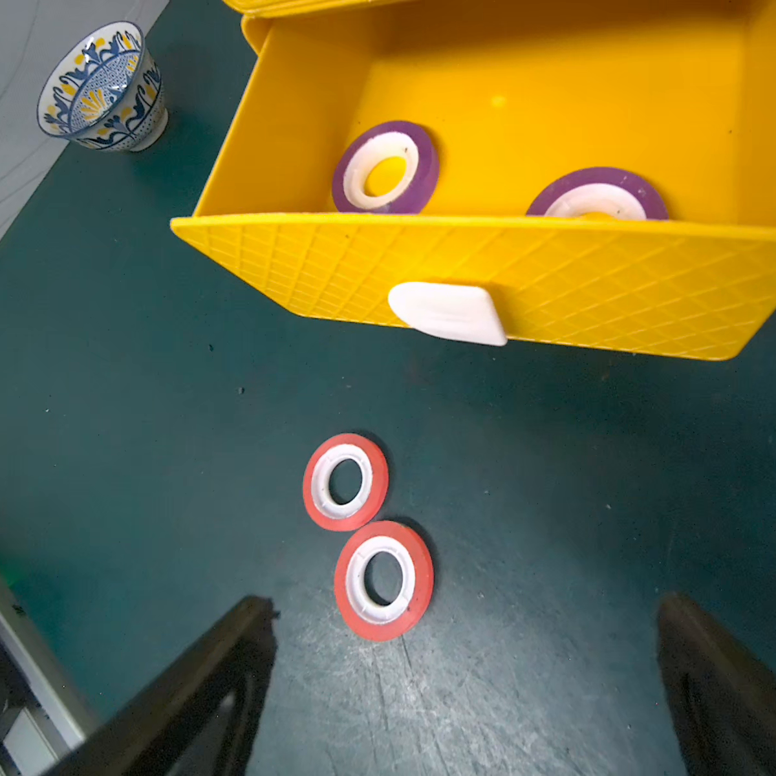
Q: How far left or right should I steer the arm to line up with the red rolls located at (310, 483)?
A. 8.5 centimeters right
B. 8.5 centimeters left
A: B
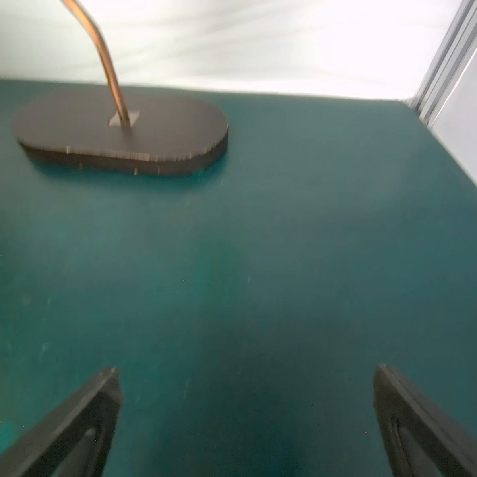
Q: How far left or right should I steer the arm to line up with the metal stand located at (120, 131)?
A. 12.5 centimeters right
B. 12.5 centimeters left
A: B
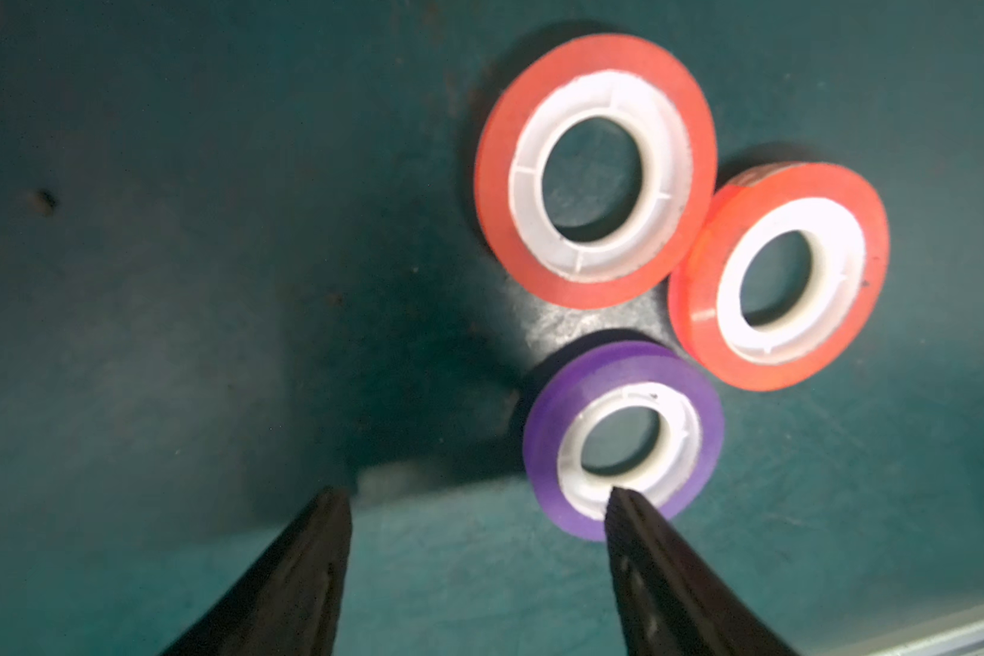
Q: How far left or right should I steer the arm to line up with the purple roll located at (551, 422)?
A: 1.7 centimeters right.
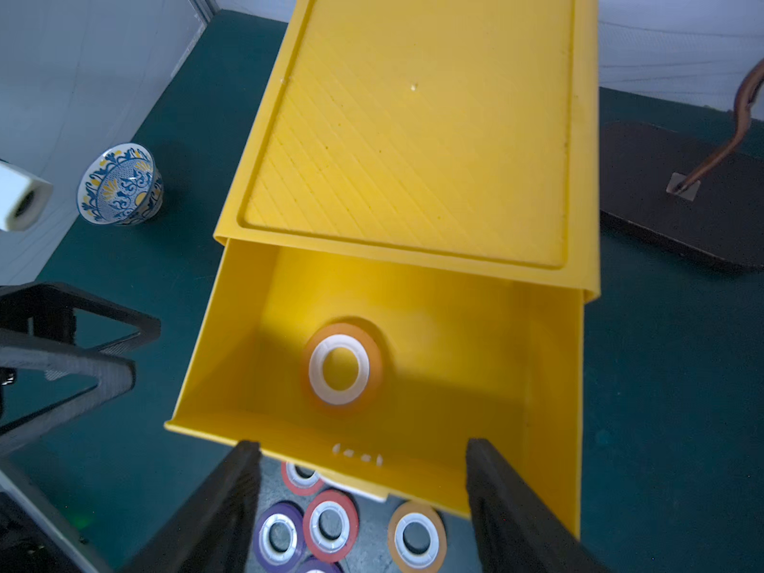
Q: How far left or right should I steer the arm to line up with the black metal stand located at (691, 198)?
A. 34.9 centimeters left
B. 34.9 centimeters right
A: B
